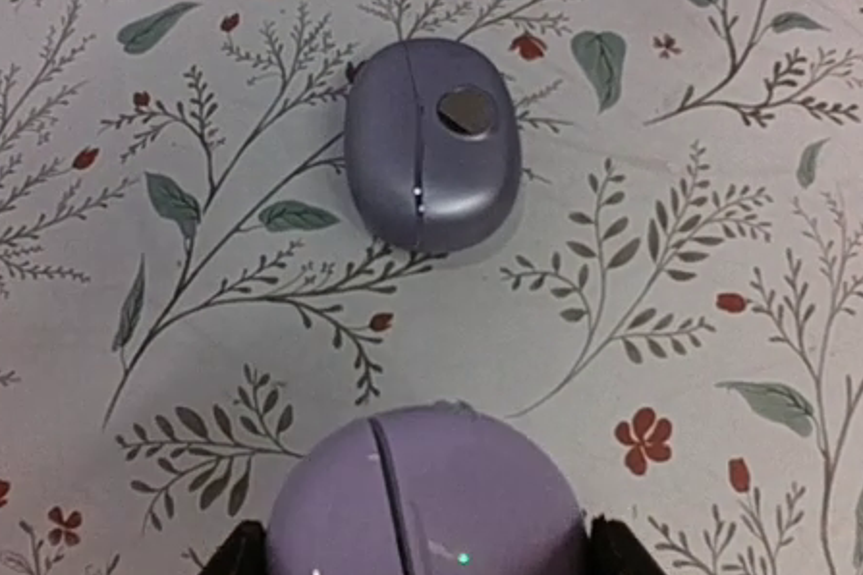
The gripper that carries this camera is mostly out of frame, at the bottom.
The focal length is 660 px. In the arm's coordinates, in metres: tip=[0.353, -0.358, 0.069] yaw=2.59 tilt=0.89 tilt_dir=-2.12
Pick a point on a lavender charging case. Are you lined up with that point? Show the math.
Lavender charging case: at (427, 547)
Spot straight below the gripper: (430, 554)
Gap right in the image ≈ 0.000 m
Gap up in the image ≈ 0.001 m
Image right, in the arm's axes = (cos(yaw), sin(yaw)) = (cos(2.59), sin(2.59)) = (-0.852, 0.524)
Image up, in the arm's axes = (-sin(yaw), cos(yaw)) = (-0.524, -0.852)
Move = gap right × image right + gap up × image up = 0.000 × (-0.852, 0.524) + 0.001 × (-0.524, -0.852) = (-0.001, -0.001) m
Target = tip + move = (0.353, -0.358) + (-0.001, -0.001) = (0.352, -0.359) m
Distance to move = √((-0.001)² + (-0.001)²) = 0.001 m
Lined up (within 0.02 m)? 0.001 < 0.02, so yes
